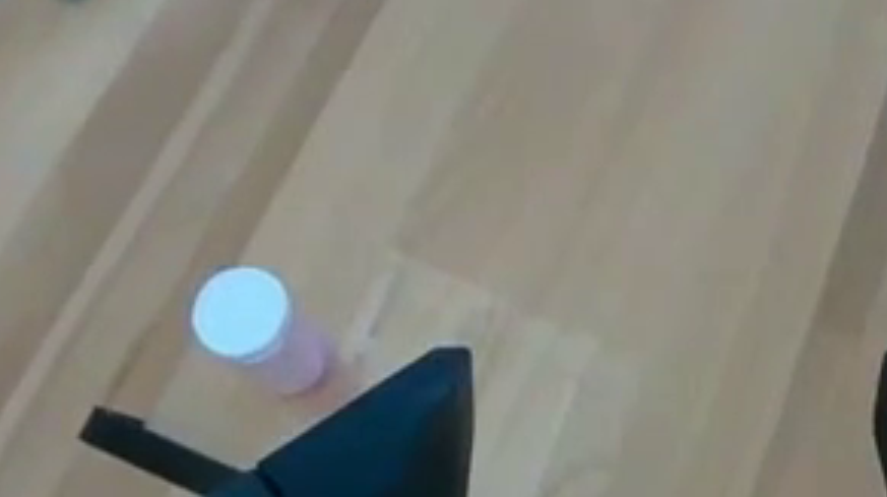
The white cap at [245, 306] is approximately 1.1 inches in width.
